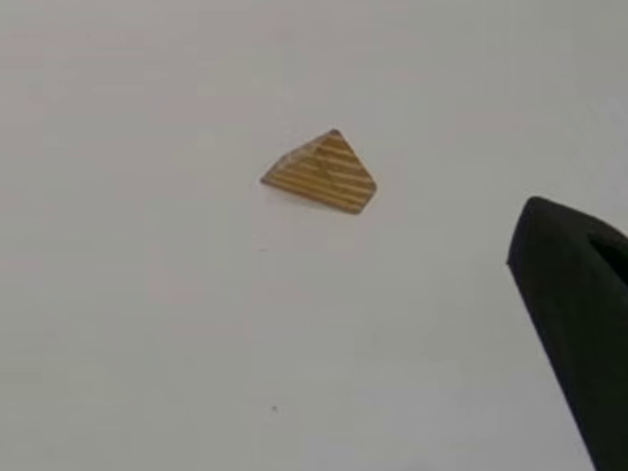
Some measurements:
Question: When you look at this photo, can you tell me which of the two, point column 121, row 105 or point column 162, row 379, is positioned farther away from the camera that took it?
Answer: point column 121, row 105

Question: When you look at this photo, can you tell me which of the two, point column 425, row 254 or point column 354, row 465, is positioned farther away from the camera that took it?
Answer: point column 425, row 254

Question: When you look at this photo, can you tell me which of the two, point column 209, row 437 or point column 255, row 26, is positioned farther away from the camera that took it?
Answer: point column 255, row 26

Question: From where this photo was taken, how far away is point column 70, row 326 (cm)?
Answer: 40.6 centimeters

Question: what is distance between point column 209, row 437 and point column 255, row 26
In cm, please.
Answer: 31.4 centimeters

